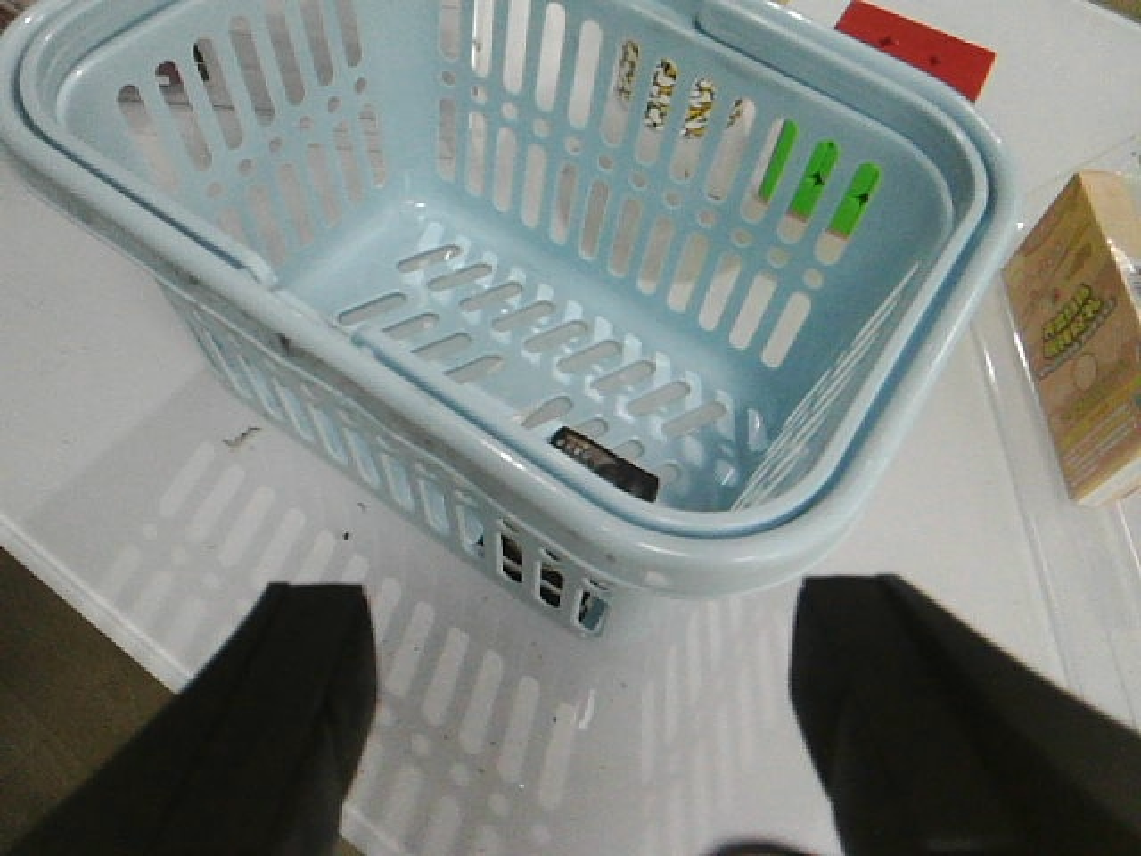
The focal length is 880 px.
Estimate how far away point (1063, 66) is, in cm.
65.8
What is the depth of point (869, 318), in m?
0.362
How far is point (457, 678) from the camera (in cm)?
38.0
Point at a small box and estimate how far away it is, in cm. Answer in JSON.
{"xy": [1072, 277], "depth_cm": 46.2}
